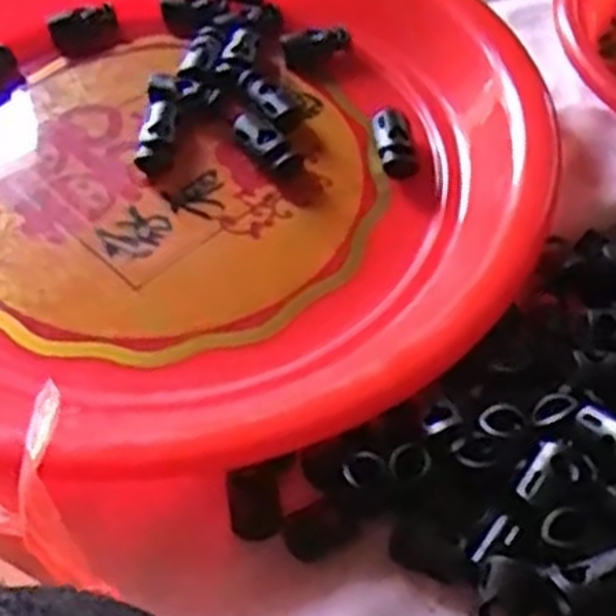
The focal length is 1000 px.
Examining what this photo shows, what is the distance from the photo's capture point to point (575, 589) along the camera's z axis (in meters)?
0.24

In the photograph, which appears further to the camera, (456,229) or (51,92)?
(51,92)

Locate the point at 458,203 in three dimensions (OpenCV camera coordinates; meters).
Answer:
(0.051, -0.036, 0.339)

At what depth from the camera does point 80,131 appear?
1.211 feet

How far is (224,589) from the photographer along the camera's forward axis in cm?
26.2

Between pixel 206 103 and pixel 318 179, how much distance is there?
0.172 feet

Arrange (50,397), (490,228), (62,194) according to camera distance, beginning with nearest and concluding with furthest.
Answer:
1. (50,397)
2. (490,228)
3. (62,194)

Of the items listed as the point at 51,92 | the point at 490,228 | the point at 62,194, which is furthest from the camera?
the point at 51,92

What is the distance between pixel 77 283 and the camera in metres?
0.33

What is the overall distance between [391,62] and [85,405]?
177mm

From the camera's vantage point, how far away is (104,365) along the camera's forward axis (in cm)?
30.8

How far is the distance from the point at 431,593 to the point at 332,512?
0.111 ft

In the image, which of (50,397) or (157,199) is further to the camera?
(157,199)

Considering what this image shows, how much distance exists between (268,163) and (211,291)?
0.06 metres

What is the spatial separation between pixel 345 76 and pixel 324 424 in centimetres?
17.1

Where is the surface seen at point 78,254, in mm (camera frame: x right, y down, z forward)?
(-75, -18, 336)

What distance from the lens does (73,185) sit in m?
0.35

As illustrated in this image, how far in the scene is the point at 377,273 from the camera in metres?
0.33

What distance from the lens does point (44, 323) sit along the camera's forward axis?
1.044 feet

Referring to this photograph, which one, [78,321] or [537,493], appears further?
[78,321]

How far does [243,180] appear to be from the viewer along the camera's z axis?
35.1cm

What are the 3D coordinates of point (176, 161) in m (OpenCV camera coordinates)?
(-0.046, -0.051, 0.353)

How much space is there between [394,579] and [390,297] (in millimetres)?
95
